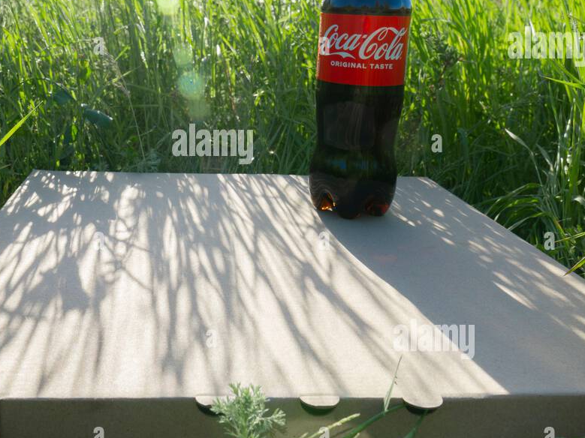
Input: Camera-to-closed pizza box at (271,317) range?
Output: 42.0 cm
Input: Camera-to-coca-cola bottle at (360,69) range?
Output: 53.2 cm
Input: Camera-to-point at (61,126) range?
Output: 74.1 cm
